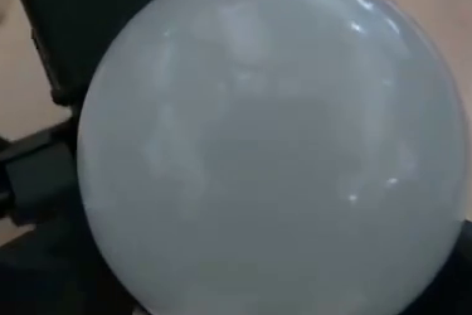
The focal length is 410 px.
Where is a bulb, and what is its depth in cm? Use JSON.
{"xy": [275, 143], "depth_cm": 5.8}
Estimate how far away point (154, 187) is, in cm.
6.1
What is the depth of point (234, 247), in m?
0.059
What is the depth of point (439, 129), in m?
0.060
